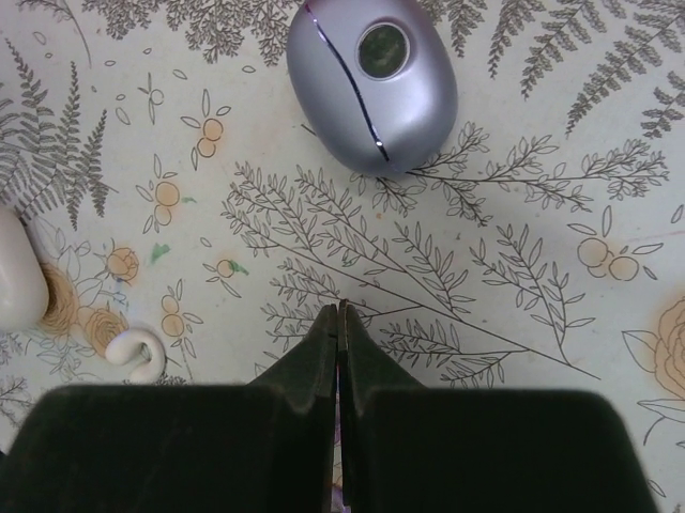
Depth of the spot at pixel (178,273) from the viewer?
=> 0.19 m.
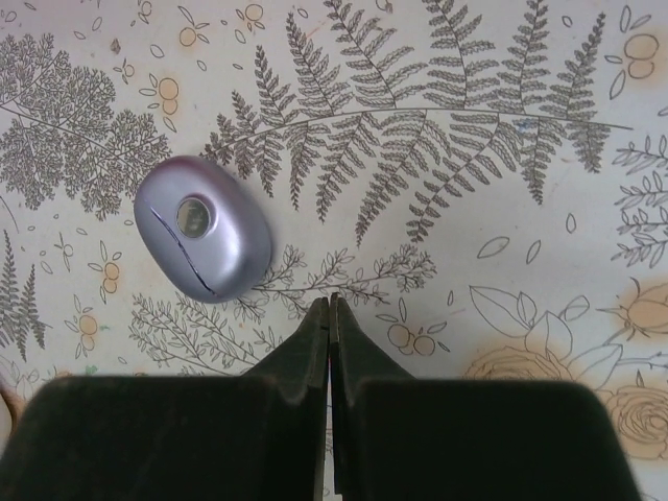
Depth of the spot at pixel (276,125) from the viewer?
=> 0.17 m.
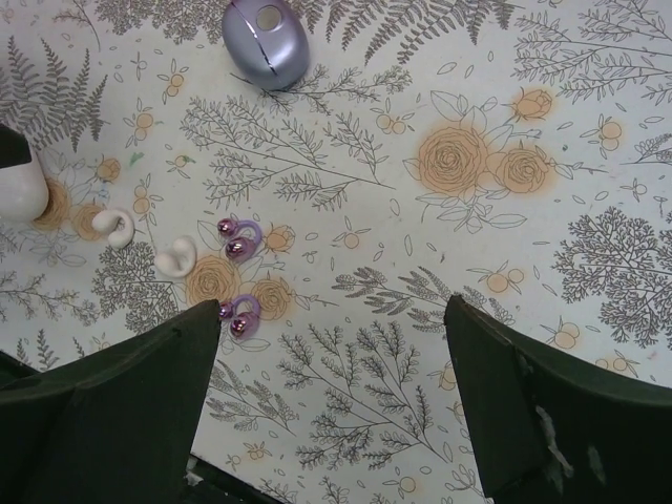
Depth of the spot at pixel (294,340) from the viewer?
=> 0.26 m.
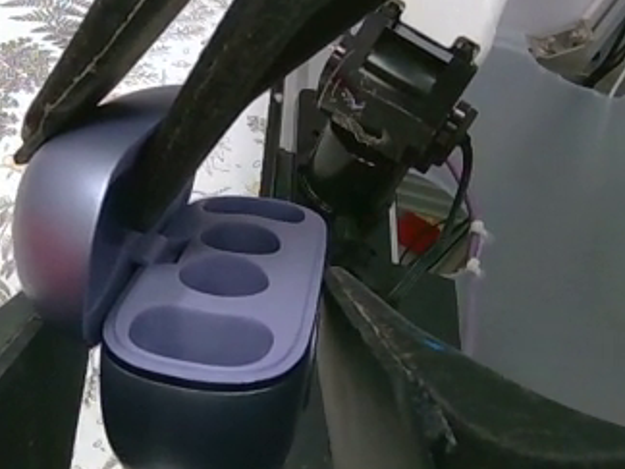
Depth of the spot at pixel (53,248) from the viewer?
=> 0.09 m.
